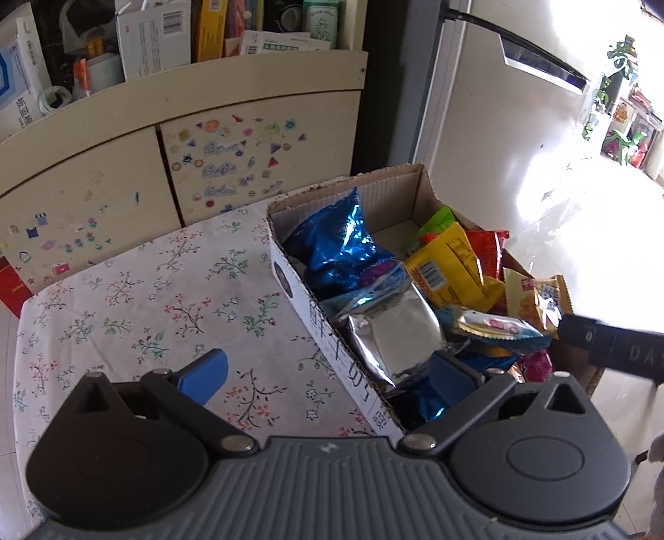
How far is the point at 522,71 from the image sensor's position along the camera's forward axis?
1.064 ft

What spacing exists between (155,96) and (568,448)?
38.5cm

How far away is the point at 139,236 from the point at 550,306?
18.49 inches

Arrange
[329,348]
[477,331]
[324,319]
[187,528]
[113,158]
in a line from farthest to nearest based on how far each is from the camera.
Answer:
[113,158], [329,348], [324,319], [477,331], [187,528]

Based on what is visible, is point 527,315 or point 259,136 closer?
point 527,315

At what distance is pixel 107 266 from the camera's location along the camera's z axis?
329mm

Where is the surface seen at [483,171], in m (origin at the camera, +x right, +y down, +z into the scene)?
(0.270, -0.188, 0.469)

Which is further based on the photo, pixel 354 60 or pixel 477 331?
pixel 354 60

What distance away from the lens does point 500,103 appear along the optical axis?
362 mm

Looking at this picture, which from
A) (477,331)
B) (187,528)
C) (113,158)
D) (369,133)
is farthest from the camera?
(369,133)

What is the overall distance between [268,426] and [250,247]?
208mm

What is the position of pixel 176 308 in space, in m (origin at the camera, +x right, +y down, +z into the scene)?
(-0.158, 0.031, 0.294)

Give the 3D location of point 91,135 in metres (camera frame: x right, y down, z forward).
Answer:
(-0.251, -0.152, 0.231)

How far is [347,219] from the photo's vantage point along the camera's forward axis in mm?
253

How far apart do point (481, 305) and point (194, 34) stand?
0.406 metres

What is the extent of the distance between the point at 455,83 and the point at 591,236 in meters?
1.192

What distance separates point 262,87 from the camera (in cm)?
30.4

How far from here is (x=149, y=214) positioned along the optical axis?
340mm

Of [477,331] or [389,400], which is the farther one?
[389,400]

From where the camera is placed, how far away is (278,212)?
0.268m

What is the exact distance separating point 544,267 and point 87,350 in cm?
110.9

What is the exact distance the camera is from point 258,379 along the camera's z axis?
0.251 metres

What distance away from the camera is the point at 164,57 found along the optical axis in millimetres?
226
